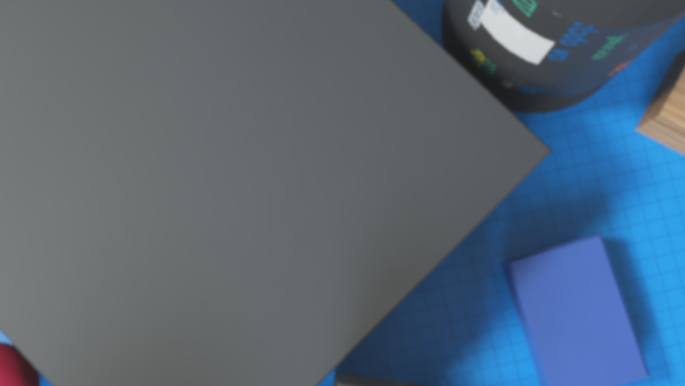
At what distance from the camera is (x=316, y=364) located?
46.1cm

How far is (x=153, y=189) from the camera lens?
0.468m

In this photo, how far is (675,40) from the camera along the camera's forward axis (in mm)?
557

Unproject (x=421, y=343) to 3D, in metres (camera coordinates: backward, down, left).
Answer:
(-0.539, 0.070, -0.037)

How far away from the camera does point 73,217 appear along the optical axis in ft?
1.530

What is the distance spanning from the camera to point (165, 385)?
1.505 ft

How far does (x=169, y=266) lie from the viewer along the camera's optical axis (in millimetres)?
465

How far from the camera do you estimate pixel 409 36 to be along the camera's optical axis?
47.7 cm

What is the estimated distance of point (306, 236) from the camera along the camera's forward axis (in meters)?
0.467

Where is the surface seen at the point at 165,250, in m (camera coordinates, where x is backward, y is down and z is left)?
(-0.465, 0.024, 0.073)

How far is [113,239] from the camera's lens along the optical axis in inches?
18.32
